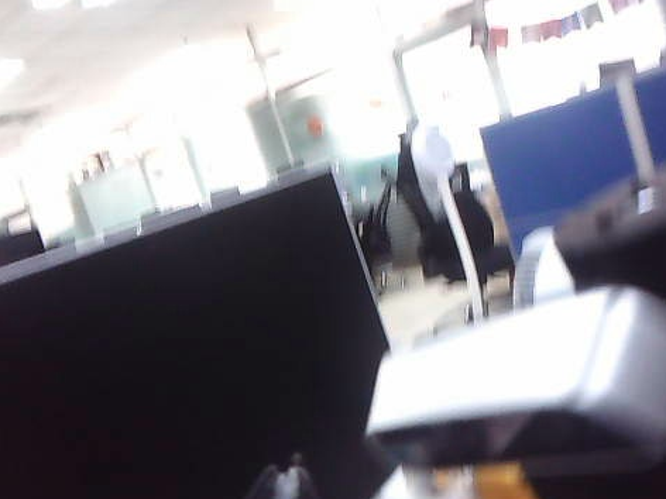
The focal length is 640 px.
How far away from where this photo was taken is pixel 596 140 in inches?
90.62

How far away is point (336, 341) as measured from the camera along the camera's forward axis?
24.35 inches

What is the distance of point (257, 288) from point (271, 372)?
73mm

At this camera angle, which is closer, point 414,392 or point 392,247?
point 414,392

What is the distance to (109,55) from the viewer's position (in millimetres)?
5048

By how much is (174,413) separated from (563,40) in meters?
4.30

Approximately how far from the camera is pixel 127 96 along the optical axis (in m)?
5.54

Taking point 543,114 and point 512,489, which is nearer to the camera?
point 512,489

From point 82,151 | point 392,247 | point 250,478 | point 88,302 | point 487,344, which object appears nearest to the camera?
point 487,344

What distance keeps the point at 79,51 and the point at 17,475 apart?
5.03 metres

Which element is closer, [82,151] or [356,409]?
[356,409]

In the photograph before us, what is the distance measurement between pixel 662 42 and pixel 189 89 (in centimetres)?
359.6

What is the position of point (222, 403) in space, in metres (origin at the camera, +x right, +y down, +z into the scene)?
(-0.086, 0.120, 0.504)

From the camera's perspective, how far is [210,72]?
5437 mm

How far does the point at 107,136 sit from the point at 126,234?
525.7cm

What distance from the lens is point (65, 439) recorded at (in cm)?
41.2

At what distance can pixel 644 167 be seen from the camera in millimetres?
2198

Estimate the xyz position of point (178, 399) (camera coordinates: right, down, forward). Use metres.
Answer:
(-0.113, 0.110, 0.477)

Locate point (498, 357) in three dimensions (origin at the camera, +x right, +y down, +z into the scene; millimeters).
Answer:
(35, 23, 134)

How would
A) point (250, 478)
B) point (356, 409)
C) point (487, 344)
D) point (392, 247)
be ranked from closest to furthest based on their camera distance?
point (487, 344), point (250, 478), point (356, 409), point (392, 247)

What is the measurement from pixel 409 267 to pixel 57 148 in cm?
313.6

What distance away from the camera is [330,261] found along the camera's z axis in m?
0.63

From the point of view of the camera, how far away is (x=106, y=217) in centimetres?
500.2
